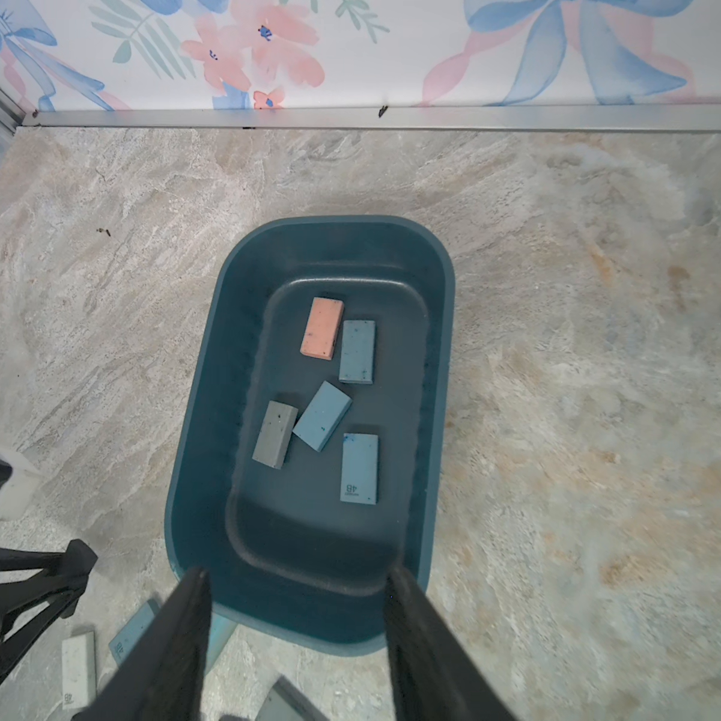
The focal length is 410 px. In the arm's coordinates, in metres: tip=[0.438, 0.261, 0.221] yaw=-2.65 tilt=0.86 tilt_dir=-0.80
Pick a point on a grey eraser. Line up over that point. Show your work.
Grey eraser: at (272, 444)
Where the gripper would land: (390, 545)
Error right in the picture ≈ -0.082 m
Error up in the picture ≈ 0.064 m
Picture right, in the arm's axes = (cos(yaw), sin(yaw)) = (cos(-2.65), sin(-2.65)) = (-0.882, -0.472)
Picture up, in the arm's axes = (-sin(yaw), cos(yaw)) = (0.472, -0.882)
Move = error right × picture right + error up × picture up = -0.082 × (-0.882, -0.472) + 0.064 × (0.472, -0.882) = (0.103, -0.018) m
New position = tip + move = (0.438, 0.261) + (0.103, -0.018) = (0.541, 0.243) m
Length of the move = √(0.103² + (-0.018)²) = 0.105 m
Lined up before the move (within 0.02 m)? 0.105 ≥ 0.02, so no
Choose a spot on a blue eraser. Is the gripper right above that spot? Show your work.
Blue eraser: at (320, 419)
Where the gripper would land: (390, 545)
Error right in the picture ≈ -0.044 m
Error up in the picture ≈ 0.080 m
Picture right, in the arm's axes = (cos(yaw), sin(yaw)) = (cos(-2.65), sin(-2.65)) = (-0.882, -0.472)
Picture up, in the arm's axes = (-sin(yaw), cos(yaw)) = (0.472, -0.882)
Move = error right × picture right + error up × picture up = -0.044 × (-0.882, -0.472) + 0.080 × (0.472, -0.882) = (0.077, -0.050) m
New position = tip + move = (0.438, 0.261) + (0.077, -0.050) = (0.515, 0.211) m
Length of the move = √(0.077² + (-0.050)²) = 0.092 m
Lined up (within 0.02 m)? 0.092 ≥ 0.02, so no
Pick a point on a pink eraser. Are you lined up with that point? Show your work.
Pink eraser: at (324, 319)
Where the gripper would land: (390, 545)
Error right in the picture ≈ -0.039 m
Error up in the picture ≈ 0.154 m
Picture right, in the arm's axes = (cos(yaw), sin(yaw)) = (cos(-2.65), sin(-2.65)) = (-0.882, -0.472)
Picture up, in the arm's axes = (-sin(yaw), cos(yaw)) = (0.472, -0.882)
Move = error right × picture right + error up × picture up = -0.039 × (-0.882, -0.472) + 0.154 × (0.472, -0.882) = (0.107, -0.117) m
New position = tip + move = (0.438, 0.261) + (0.107, -0.117) = (0.545, 0.144) m
Length of the move = √(0.107² + (-0.117)²) = 0.159 m
Lined up (within 0.02 m)? 0.159 ≥ 0.02, so no
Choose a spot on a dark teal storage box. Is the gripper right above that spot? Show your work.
Dark teal storage box: at (296, 551)
Where the gripper would land: (390, 545)
Error right in the picture ≈ -0.066 m
Error up in the picture ≈ -0.005 m
Picture right, in the arm's axes = (cos(yaw), sin(yaw)) = (cos(-2.65), sin(-2.65)) = (-0.882, -0.472)
Picture up, in the arm's axes = (-sin(yaw), cos(yaw)) = (0.472, -0.882)
Move = error right × picture right + error up × picture up = -0.066 × (-0.882, -0.472) + (-0.005) × (0.472, -0.882) = (0.056, 0.036) m
New position = tip + move = (0.438, 0.261) + (0.056, 0.036) = (0.494, 0.297) m
Length of the move = √(0.056² + 0.036²) = 0.067 m
Lined up (within 0.02 m)? 0.067 ≥ 0.02, so no
